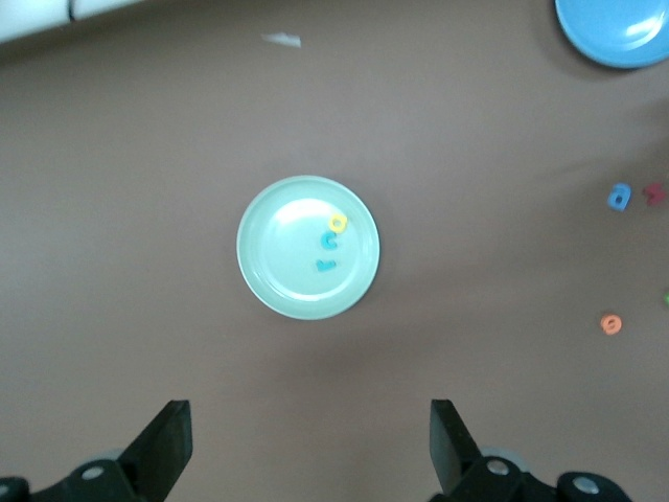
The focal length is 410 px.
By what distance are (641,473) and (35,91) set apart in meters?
1.050

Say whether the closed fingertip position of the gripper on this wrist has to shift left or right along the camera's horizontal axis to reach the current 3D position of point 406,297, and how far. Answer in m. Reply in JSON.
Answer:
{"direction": "right", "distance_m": 0.109}

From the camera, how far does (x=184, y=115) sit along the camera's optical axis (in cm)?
57.3

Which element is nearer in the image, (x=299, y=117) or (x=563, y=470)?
(x=299, y=117)

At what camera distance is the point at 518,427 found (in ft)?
1.969

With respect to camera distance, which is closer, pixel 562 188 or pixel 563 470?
pixel 562 188

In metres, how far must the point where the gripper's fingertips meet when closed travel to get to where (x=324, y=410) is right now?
0.478

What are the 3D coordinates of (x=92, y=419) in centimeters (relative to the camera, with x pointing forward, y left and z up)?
(62.9, 38.4, -25.7)

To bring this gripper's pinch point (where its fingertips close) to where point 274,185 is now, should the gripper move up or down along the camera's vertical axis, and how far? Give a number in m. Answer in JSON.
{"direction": "up", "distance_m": 0.157}

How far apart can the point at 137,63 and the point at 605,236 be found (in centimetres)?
70.5

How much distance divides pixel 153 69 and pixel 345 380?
0.526 meters

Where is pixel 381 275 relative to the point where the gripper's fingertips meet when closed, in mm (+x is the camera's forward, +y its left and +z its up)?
(421, -73, 34)

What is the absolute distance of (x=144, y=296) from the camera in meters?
0.604

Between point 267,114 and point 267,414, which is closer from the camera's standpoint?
point 267,114

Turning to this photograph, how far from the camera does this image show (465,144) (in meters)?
0.561

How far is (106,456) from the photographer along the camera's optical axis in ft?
2.081

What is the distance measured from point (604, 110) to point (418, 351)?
42.2 centimetres

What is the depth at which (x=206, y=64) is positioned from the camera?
0.564 metres

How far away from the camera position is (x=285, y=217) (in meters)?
0.576

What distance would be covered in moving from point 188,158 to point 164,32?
6.92 inches

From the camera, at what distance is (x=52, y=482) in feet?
2.109

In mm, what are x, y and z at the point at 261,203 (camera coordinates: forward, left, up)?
(565, 106, 73)

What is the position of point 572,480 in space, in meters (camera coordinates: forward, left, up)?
(0.098, -0.058, -0.055)

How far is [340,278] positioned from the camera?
1.907 feet

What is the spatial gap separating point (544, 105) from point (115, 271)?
65.8cm
